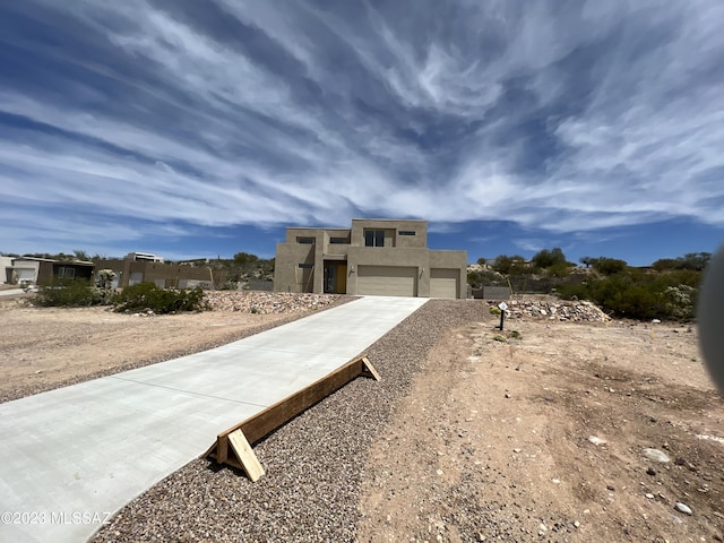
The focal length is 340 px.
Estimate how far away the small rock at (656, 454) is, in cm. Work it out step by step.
Endpoints: (643, 451), (670, 459)
True size ~ 30.4 cm
Size in the image = sqrt((670 - 643)**2 + (459 - 451)**2) = 28 px
Depth = focal length * true size / size in the image = 340 * 30.4 / 28 = 369.1 cm
